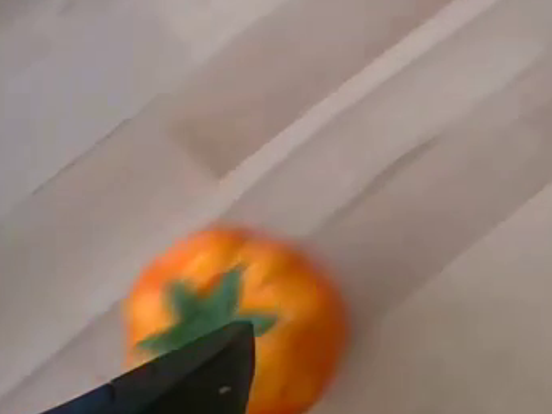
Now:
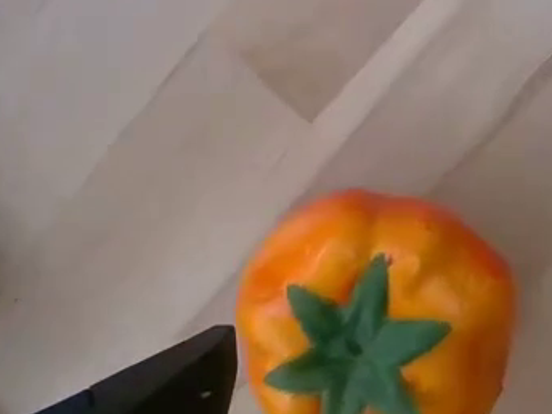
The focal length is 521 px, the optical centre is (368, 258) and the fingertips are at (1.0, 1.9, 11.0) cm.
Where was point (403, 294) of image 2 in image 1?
[251, 291]
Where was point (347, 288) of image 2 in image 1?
[209, 285]
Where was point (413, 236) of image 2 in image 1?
[266, 255]
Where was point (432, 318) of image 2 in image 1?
[268, 310]
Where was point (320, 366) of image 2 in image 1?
[179, 340]
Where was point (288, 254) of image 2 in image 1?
[172, 261]
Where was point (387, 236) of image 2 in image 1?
[247, 253]
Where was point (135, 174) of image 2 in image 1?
[67, 199]
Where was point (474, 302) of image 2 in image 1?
[301, 303]
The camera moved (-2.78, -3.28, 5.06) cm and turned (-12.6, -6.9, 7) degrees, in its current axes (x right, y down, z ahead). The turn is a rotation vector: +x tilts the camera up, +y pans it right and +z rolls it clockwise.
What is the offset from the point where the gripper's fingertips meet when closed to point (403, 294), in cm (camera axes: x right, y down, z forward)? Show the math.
In image 1: (251, 291)
Lens distortion: small
Corrected for the turn = (251, 291) rotated by (12.6, 6.9, -7) degrees = (313, 186)
Parallax in y = 186 - 294 = -108 px
Pixels from centre = 186 - 258 = -72 px
Depth = (focal length · move down - pixels from centre · move ahead) / parallax = (521 · (-3.28) - (-72) · 5.06) / (-108) = (-1708.88 - (-364.32)) / (-108) = -1344.56 / (-108) = 12.4 cm
Right of the camera = (x - centre x) · depth / focal length = (403 - 368) · 12.4 / 521 = 0.8 cm
Down from the camera = (y - centre y) · depth / focal length = (294 - 258) · 12.4 / 521 = 0.9 cm
Offset = (right, down, depth) - fingertips = (0.8, 0.9, 12.4) - (1.0, 1.9, 11.0) = (-0.2, -1.0, 1.4) cm
If I closed now, would that point be between the fingertips? no
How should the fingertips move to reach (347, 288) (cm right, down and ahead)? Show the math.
In image 1: (209, 285)
Lens distortion: small
Corrected for the turn = (209, 285) rotated by (12.6, 6.9, -7) degrees = (272, 186)
Parallax in y = 186 - 288 = -102 px
Pixels from centre = 186 - 258 = -72 px
Depth = (focal length · move down - pixels from centre · move ahead) / parallax = (521 · (-3.28) - (-72) · 5.06) / (-102) = (-1708.88 - (-364.32)) / (-102) = -1344.56 / (-102) = 13.2 cm
Right of the camera = (x - centre x) · depth / focal length = (347 - 368) · 13.2 / 521 = -0.5 cm
Down from the camera = (y - centre y) · depth / focal length = (288 - 258) · 13.2 / 521 = 0.8 cm
Offset = (right, down, depth) - fingertips = (-0.5, 0.8, 13.2) - (1.0, 1.9, 11.0) = (-1.5, -1.1, 2.2) cm
If I closed now, would that point be between the fingertips? no
